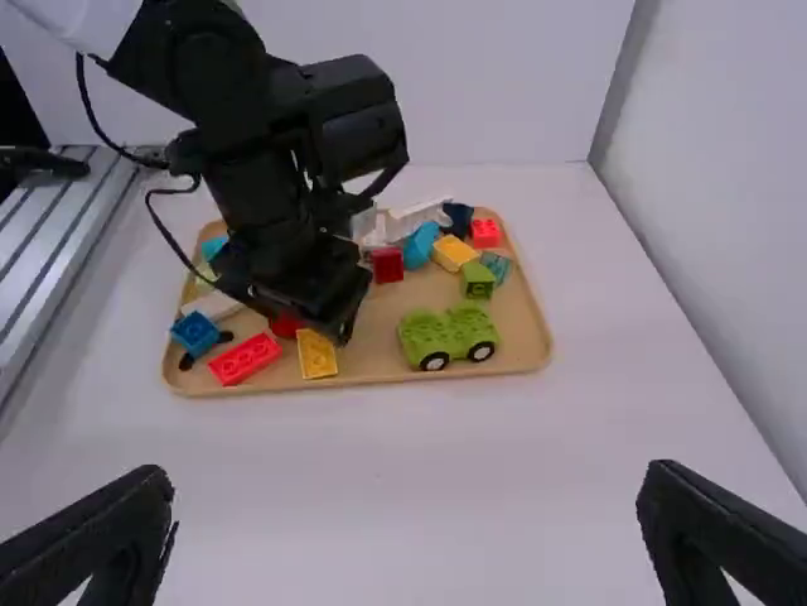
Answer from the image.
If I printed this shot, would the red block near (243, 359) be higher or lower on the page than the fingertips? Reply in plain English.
In the shot, the red block near (243, 359) appears higher than the fingertips.
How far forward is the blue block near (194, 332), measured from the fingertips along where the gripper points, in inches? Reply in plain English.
Counting only the direction the gripper points, the blue block near (194, 332) is ahead of the jaw tips by 13.5 inches.
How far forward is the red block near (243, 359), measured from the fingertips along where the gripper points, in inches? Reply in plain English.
The remaining forward travel before the fingers are even with the red block near (243, 359) is 13.0 inches.
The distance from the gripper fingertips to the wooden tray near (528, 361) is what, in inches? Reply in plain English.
The gap from the gripper tips to the wooden tray near (528, 361) is around 16.3 inches.
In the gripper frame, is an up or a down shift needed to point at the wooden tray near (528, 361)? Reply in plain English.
For pointing at the wooden tray near (528, 361), the required vertical shift in the gripper's own frame is down.
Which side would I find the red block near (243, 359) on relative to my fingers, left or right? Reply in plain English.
With respect to the fingers, the red block near (243, 359) is located on the left.
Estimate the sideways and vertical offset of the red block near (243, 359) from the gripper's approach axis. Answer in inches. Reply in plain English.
Aligning the claw with the red block near (243, 359) in the gripper's own frame takes 6.1 inches to the left and 6.9 inches down.
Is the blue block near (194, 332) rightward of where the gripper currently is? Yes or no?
No.
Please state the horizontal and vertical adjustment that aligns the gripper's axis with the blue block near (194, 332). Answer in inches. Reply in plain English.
The alignment correction needed for the blue block near (194, 332) in the gripper's own frame is 8.0 inches to the left and 6.0 inches down.
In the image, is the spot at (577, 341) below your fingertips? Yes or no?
No.
